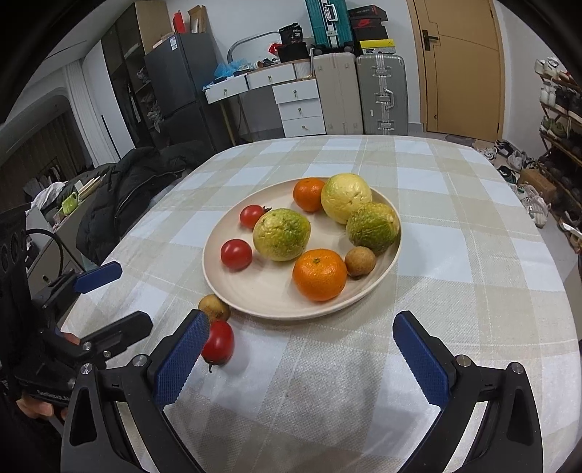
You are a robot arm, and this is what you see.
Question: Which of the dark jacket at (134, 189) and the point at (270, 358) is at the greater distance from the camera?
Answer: the dark jacket at (134, 189)

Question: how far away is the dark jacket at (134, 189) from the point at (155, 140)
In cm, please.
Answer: 289.8 cm

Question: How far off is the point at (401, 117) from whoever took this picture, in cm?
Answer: 165.1 cm

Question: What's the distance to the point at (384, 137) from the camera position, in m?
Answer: 0.469 m

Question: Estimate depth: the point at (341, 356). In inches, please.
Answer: 6.0 in

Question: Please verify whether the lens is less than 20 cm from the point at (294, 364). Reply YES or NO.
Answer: YES

